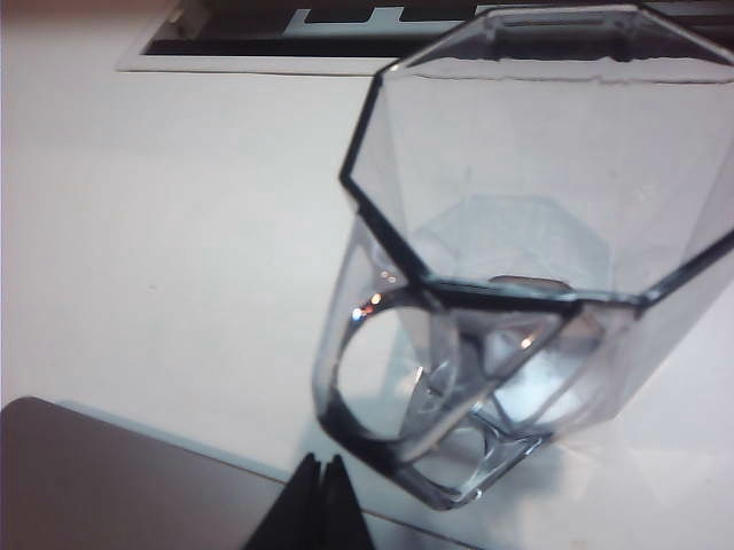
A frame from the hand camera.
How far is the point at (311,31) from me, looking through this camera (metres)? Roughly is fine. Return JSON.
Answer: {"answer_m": 0.32}
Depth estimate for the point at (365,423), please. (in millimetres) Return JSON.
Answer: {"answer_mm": 180}
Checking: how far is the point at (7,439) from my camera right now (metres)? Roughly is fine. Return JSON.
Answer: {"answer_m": 0.18}
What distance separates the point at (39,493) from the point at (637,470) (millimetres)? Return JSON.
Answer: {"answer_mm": 186}
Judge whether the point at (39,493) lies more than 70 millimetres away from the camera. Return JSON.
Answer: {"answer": true}
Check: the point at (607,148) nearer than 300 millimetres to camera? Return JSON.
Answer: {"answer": true}
